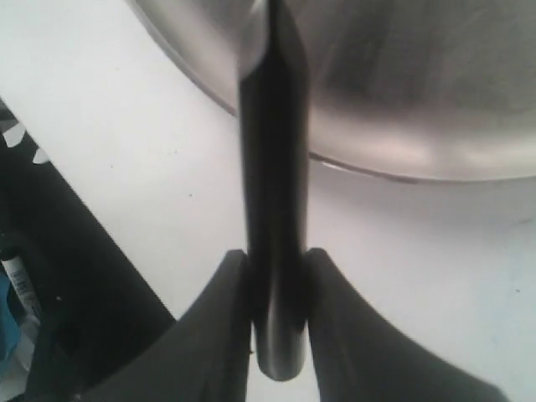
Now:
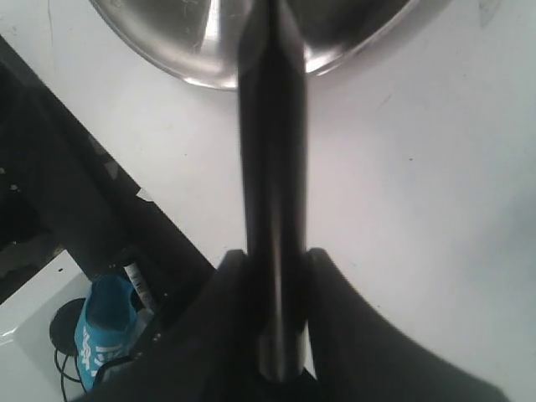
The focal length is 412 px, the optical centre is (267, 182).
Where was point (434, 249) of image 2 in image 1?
[505, 389]
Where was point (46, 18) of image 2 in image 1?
out of view
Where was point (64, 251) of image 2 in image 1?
out of view
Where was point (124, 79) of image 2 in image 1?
[115, 55]
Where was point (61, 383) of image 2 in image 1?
out of view
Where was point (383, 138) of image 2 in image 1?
[505, 265]
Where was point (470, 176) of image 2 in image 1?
out of view
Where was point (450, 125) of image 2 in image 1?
out of view
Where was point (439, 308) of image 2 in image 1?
out of view
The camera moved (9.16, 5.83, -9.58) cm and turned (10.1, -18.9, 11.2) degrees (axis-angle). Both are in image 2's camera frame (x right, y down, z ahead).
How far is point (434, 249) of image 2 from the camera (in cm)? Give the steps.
Same point in image 1: (505, 389)
Lens distortion: small
Without the rotation = (505, 389) rotated by (-10.1, 18.9, -11.2) degrees = (868, 496)
Parallax in x = 868 - 434 = 434 px
Pixels from centre = 868 - 267 = 601 px
Depth = (focal length · move right - pixels from centre · move ahead) / parallax = (412 · 9.16 - 601 · (-9.58)) / 434 = (3773.92 - (-5757.58)) / 434 = 9531.5 / 434 = 22.0 cm
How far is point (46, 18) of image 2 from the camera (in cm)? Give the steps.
Same point in image 1: out of view, so can't triangulate
Estimated depth ≈ 31.2 cm
